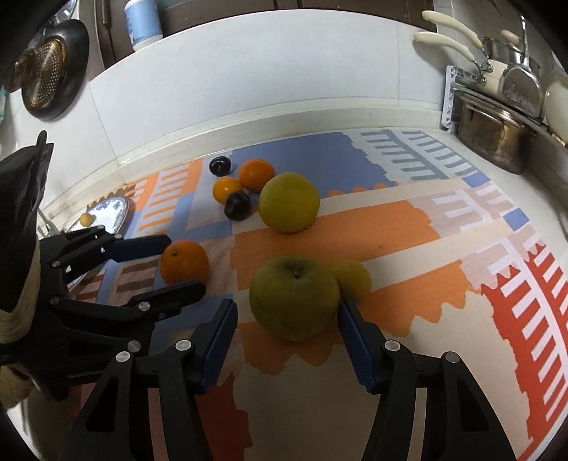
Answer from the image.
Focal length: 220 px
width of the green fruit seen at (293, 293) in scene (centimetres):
4.6
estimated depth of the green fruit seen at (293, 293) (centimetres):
10.1
